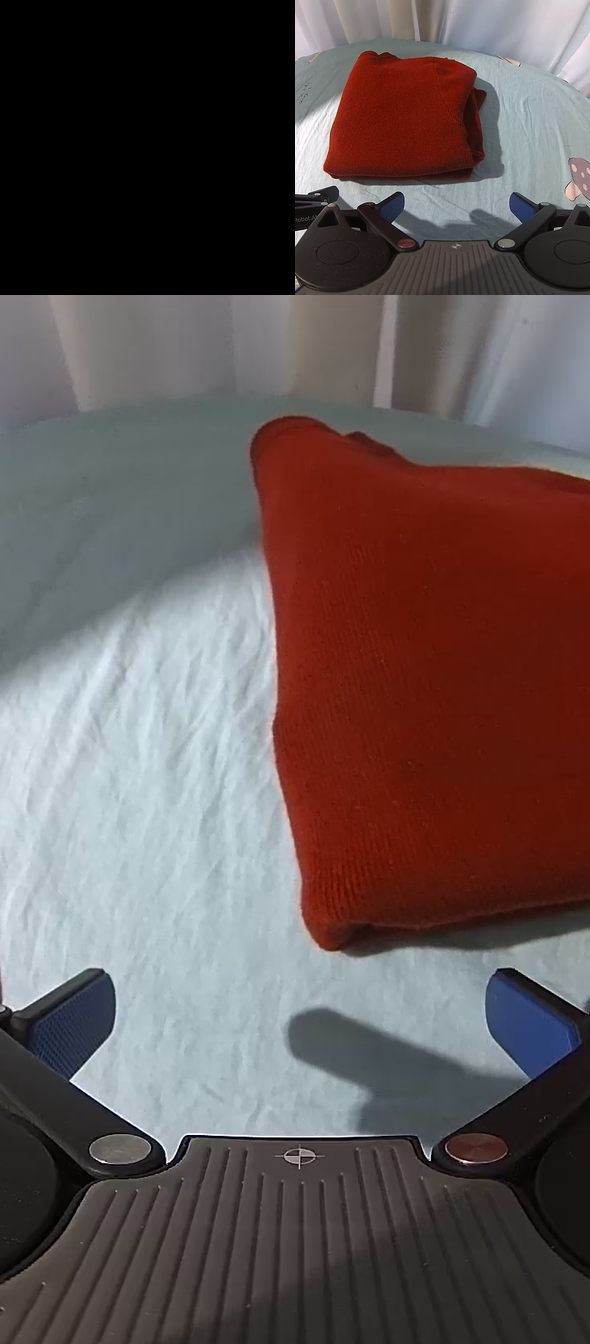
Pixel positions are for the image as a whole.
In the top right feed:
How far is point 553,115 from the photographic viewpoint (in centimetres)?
23.6

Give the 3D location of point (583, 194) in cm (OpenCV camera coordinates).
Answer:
(19.3, 6.4, 16.8)

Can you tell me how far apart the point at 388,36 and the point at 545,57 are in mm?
414

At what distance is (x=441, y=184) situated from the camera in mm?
199

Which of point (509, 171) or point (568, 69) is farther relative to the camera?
point (568, 69)

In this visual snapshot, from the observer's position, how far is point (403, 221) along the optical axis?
0.183m

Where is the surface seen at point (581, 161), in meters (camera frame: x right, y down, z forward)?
(0.208, 0.020, 0.191)

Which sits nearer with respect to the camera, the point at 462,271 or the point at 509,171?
the point at 462,271

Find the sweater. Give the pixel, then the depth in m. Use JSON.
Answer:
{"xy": [402, 118], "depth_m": 0.191}

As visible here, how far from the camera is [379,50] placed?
344 mm

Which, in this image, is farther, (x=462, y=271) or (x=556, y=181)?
(x=556, y=181)

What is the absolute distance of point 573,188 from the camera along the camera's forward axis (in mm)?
177

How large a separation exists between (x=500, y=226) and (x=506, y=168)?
0.241ft

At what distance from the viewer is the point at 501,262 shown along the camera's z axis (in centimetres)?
4.4

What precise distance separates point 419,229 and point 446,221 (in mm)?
33

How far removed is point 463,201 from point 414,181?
0.207 feet

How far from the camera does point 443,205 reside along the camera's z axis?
0.619 ft

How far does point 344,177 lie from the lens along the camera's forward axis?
0.702 feet
